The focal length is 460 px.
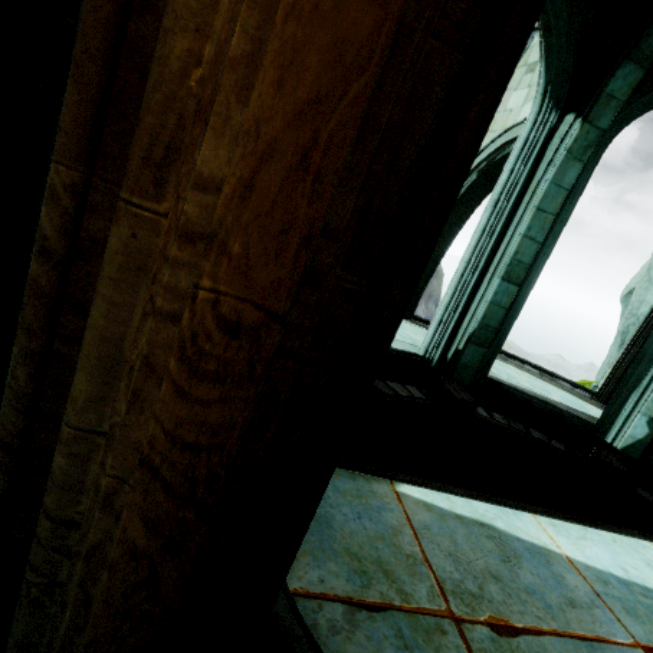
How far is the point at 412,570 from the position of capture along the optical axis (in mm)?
3177

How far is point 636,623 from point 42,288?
465cm

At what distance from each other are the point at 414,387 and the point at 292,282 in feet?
26.2

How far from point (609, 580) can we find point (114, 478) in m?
4.57

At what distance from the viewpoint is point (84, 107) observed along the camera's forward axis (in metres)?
1.10

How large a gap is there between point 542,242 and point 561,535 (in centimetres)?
506

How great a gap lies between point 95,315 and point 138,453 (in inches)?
14.0

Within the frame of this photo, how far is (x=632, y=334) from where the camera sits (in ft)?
38.1

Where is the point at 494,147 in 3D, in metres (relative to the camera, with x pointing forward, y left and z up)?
(9.09, -3.27, 3.50)

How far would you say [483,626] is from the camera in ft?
9.64

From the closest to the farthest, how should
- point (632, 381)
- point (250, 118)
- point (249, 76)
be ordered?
point (250, 118) → point (249, 76) → point (632, 381)

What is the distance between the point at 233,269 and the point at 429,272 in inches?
427

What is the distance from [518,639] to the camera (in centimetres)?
294

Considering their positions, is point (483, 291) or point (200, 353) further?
point (483, 291)

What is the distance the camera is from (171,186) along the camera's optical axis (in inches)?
41.8

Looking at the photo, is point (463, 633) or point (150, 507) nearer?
point (150, 507)

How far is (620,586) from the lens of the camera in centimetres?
399

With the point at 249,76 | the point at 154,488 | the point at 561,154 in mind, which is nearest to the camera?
the point at 249,76

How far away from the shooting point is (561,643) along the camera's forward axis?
10.0 feet

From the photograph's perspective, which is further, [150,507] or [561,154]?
[561,154]

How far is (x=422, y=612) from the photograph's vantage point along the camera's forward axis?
9.37 feet

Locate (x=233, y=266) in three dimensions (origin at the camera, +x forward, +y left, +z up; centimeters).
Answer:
(90, 18, 12)

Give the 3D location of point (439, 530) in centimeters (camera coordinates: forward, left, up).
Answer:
(375, -93, -167)
